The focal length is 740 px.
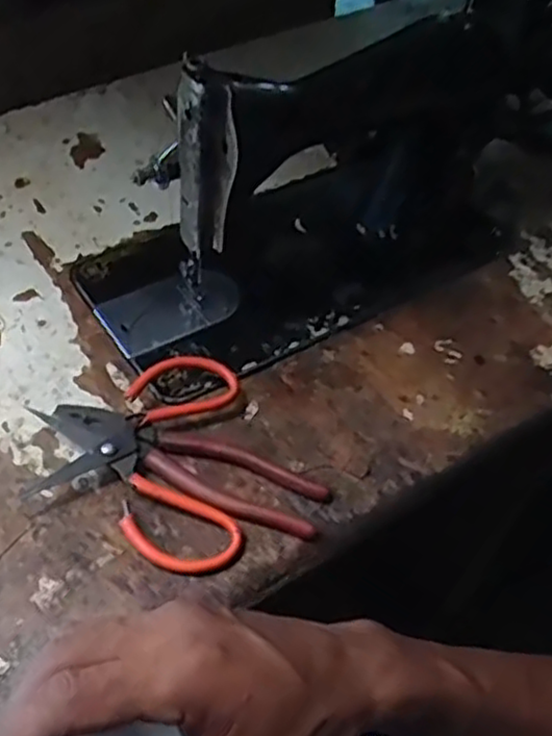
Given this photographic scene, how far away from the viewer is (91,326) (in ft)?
1.924

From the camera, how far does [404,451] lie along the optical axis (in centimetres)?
53.7

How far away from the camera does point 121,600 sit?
1.453 feet

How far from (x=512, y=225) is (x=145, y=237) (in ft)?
1.113

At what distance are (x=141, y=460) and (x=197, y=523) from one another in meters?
0.059

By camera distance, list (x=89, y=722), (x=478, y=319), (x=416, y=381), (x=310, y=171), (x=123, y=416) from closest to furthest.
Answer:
(x=89, y=722) → (x=123, y=416) → (x=416, y=381) → (x=478, y=319) → (x=310, y=171)

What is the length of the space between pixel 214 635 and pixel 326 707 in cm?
5.1

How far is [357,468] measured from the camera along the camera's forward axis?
1.721 ft

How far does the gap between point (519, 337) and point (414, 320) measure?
0.091 m

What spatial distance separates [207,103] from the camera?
1.558ft

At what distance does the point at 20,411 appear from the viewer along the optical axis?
52.5 cm

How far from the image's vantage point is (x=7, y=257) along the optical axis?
62.8 cm

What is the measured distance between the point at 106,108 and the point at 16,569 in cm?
51.9

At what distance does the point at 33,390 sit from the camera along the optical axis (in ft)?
1.768

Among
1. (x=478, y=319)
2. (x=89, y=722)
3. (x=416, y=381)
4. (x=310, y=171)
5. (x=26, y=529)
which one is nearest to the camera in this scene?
(x=89, y=722)

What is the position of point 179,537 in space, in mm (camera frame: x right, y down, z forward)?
(-63, 111, 476)

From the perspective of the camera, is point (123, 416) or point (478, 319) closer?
point (123, 416)

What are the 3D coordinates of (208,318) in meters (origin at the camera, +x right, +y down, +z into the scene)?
(-0.056, -0.041, 0.607)

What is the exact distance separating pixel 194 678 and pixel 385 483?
0.280m

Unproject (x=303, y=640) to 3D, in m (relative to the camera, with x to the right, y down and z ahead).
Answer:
(0.011, 0.110, 0.295)

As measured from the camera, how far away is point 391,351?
60.5 centimetres

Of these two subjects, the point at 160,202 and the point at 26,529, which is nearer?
the point at 26,529
